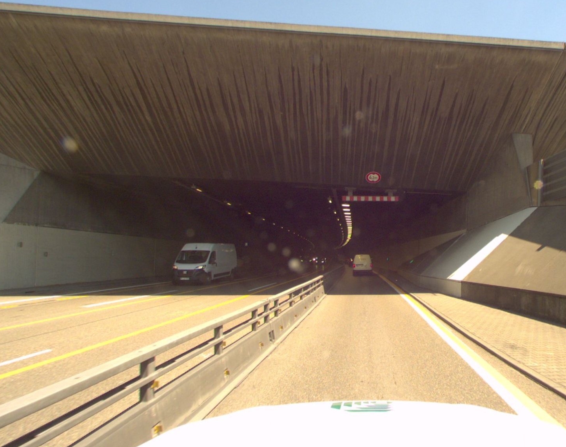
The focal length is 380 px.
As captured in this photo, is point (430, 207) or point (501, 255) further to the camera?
point (430, 207)

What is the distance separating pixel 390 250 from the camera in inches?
1835

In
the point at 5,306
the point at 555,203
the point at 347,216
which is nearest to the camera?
the point at 555,203

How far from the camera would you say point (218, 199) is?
26.9 m

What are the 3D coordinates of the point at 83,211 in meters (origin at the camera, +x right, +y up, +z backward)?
(-11.05, 0.55, -24.69)

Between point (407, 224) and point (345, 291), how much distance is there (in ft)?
66.0

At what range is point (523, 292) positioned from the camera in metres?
9.23

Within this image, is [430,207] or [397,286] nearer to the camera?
[397,286]

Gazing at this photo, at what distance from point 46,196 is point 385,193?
17.3 m

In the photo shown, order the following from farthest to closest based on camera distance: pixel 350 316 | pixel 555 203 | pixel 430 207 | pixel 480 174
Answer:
pixel 430 207
pixel 480 174
pixel 555 203
pixel 350 316

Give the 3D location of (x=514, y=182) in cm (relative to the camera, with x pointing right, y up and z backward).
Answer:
(995, 180, -1496)

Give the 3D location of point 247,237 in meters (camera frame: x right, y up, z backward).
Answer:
(-4.63, -2.14, -57.91)

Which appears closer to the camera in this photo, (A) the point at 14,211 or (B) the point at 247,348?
(B) the point at 247,348

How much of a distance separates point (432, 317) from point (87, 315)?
962 centimetres

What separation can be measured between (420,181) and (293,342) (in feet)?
45.6

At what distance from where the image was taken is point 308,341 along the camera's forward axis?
7055 millimetres

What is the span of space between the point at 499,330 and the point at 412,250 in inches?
1019

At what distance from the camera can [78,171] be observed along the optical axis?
70.0ft

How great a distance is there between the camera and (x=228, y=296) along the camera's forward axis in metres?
16.2

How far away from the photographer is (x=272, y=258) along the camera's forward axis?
77515 mm

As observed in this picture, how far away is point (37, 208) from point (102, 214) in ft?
15.6

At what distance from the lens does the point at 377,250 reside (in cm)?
6064

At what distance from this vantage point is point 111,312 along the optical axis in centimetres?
1232
